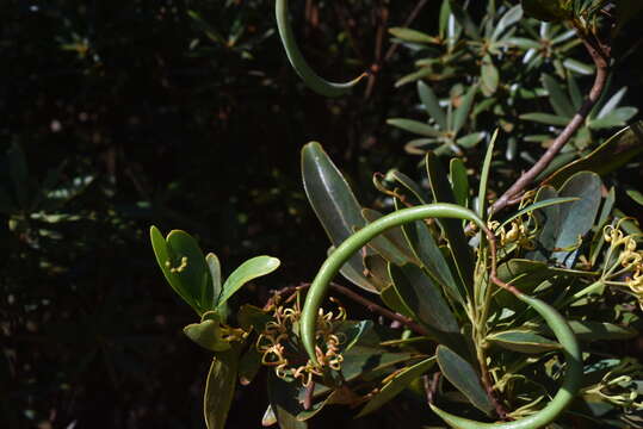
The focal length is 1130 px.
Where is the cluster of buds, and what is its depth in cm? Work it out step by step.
Position in the image: (291, 347)
Endpoints: (259, 337), (340, 344)
Size in pixels = √((340 - 259)² + (344 - 337)²) = 81 px
Actual size ≈ 3.0 cm
Distance from the camera = focal length · actual size / size in pixels = 1130 · 3.0 / 81 = 41.9 cm
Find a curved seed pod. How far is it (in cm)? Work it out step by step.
Position in the image: (357, 246)
Endpoints: (302, 310), (445, 203)
Size in pixels = √((445 - 302)² + (310 - 203)²) = 179 px
Actual size ≈ 6.0 cm
Distance from the camera = focal length · actual size / size in pixels = 1130 · 6.0 / 179 = 37.9 cm
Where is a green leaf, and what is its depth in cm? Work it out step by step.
Position in the image: (333, 205)
Endpoints: (309, 143), (369, 291)
Size in pixels = √((369 - 309)² + (291 - 143)²) = 160 px
Actual size ≈ 6.5 cm
Distance from the camera = focal length · actual size / size in pixels = 1130 · 6.5 / 160 = 45.9 cm
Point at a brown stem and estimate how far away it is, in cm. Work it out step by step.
Position in the image: (570, 129)
Endpoints: (496, 212), (609, 48)
Size in pixels = √((609 - 496)² + (212 - 48)²) = 199 px
Actual size ≈ 8.1 cm
Distance from the camera = focal length · actual size / size in pixels = 1130 · 8.1 / 199 = 46.0 cm
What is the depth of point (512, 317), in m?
0.43
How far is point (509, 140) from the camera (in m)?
0.57
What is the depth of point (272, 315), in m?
0.43
